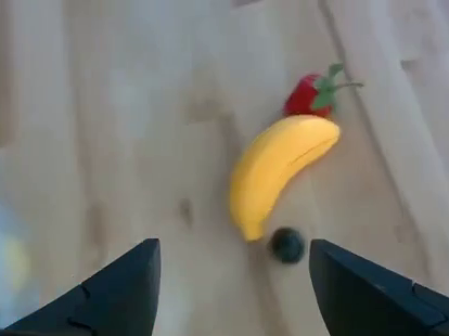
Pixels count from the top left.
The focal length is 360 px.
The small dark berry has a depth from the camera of 0.221m.
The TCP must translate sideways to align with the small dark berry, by 0.036m right.
